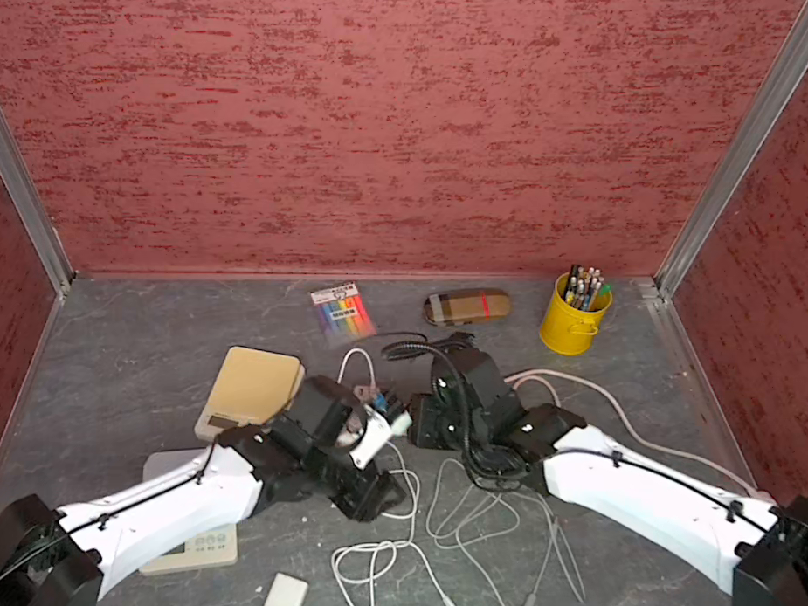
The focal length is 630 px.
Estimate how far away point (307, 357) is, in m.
1.11
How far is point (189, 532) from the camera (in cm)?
55.0
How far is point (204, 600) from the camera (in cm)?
85.1
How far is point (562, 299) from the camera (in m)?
1.05
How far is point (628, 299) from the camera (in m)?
1.21
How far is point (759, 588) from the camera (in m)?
0.43
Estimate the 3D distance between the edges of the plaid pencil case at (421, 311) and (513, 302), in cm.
17.5
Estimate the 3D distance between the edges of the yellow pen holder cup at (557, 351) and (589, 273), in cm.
17.6
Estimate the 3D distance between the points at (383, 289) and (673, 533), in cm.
78.2
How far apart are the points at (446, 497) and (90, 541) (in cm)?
59.5
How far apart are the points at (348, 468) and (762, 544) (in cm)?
40.5
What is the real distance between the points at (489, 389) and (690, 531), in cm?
22.8
